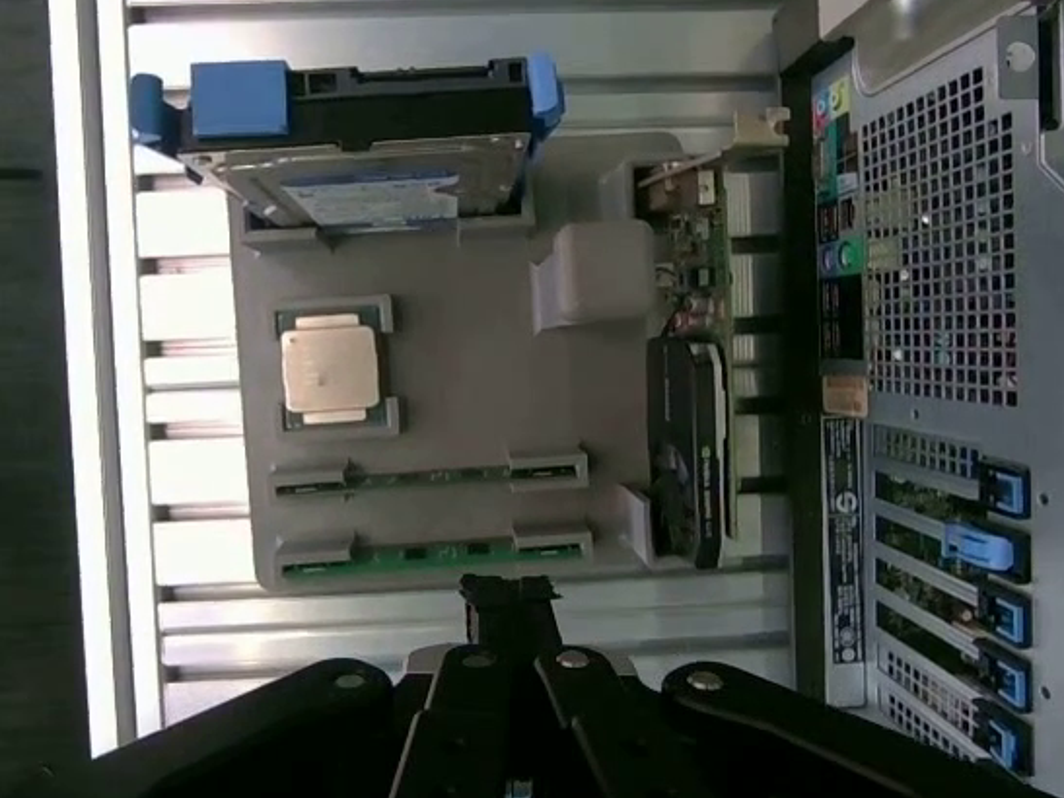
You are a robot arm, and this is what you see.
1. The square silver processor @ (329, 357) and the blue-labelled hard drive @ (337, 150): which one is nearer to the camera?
Looks like the blue-labelled hard drive.
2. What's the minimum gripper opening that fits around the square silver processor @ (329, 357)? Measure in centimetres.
4.3 centimetres
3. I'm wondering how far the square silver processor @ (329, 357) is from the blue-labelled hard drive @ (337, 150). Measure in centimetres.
roughly 14.6 centimetres
